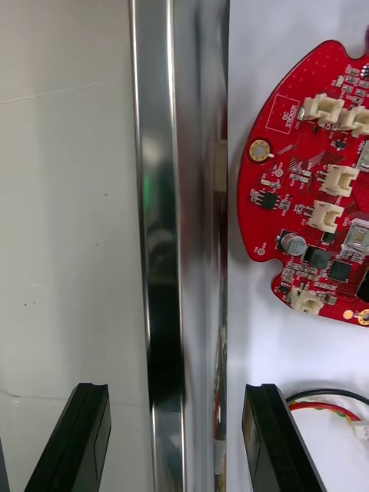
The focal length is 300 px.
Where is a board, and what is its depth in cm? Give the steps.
Location: (316, 200)
Endpoints: (302, 58), (302, 311)
Size in pixels = 311 - 58 = 253 px
Physical size: about 7.4 cm
Depth = focal length * physical size / size in pixels = 300 * 7.4 / 253 = 8.8 cm
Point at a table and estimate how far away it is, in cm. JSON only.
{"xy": [69, 192], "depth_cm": 11.6}
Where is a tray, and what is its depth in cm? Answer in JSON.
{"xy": [164, 192], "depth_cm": 7.9}
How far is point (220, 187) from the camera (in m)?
0.105
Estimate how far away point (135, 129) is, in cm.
7.8
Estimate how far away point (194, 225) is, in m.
0.089
